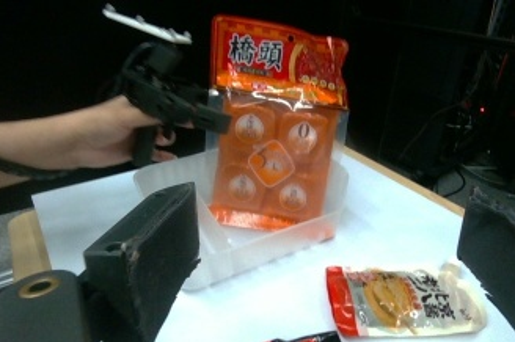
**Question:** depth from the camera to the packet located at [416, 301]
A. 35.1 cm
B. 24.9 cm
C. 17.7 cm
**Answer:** A.

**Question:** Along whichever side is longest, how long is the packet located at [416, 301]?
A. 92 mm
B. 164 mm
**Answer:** B.

